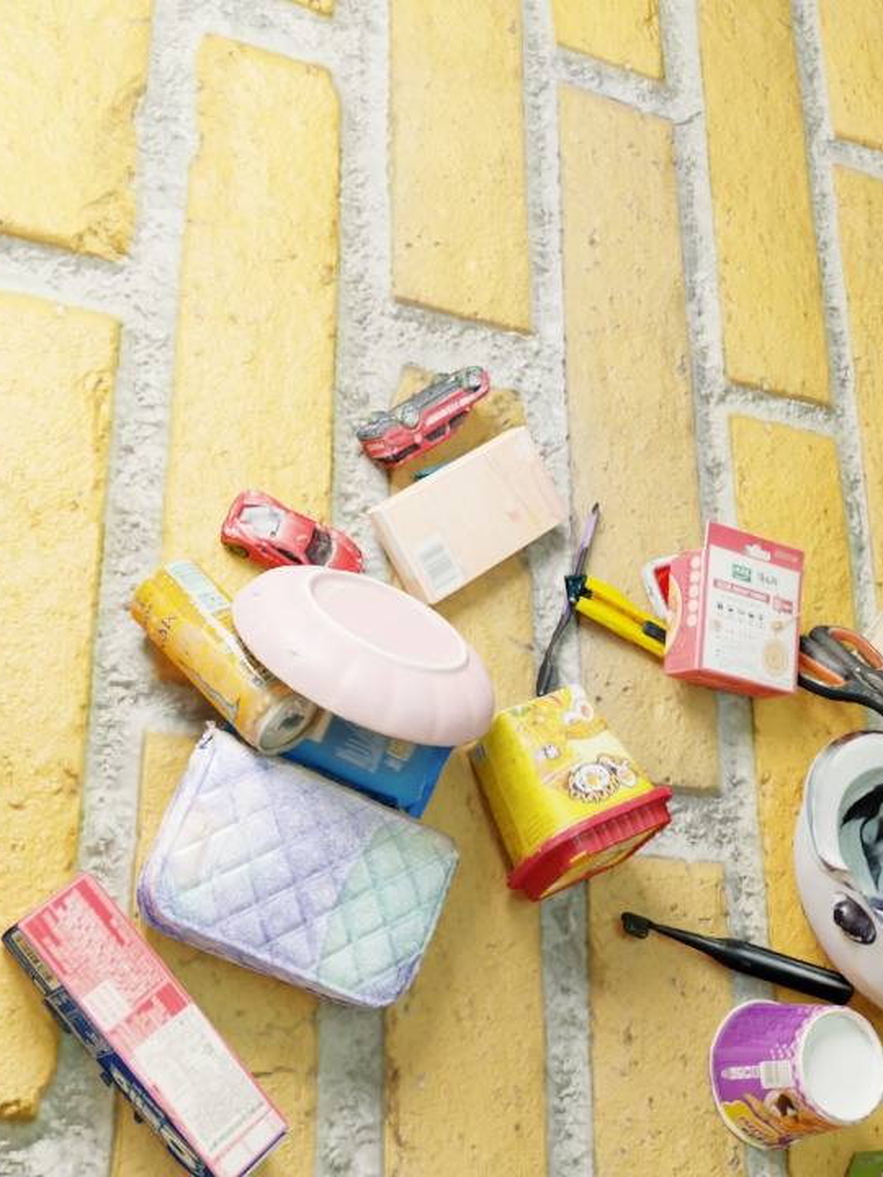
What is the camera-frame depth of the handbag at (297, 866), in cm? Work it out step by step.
Opposite edges: (163, 817), (433, 935)
Real span across the line of sight ≈ 19.5 cm
Apparent span = √((433 - 163)² + (935 - 817)²) = 295 px
Focal length ≈ 1500 px
Depth = focal length · real span / apparent span = 1500 · 19.5 / 295 = 99.2 cm
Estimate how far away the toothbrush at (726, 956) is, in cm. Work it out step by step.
Opposite edges: (619, 918), (854, 993)
Real span across the line of sight ≈ 19.3 cm
Apparent span = √((854 - 619)² + (993 - 918)²) = 247 px
Depth = focal length · real span / apparent span = 1500 · 19.3 / 247 = 117.2 cm
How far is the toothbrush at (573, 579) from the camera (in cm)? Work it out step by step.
Opposite edges: (592, 506), (544, 696)
Real span across the line of sight ≈ 15.9 cm
Apparent span = √((592 - 544)² + (696 - 506)²) = 196 px
Depth = focal length · real span / apparent span = 1500 · 15.9 / 196 = 121.7 cm
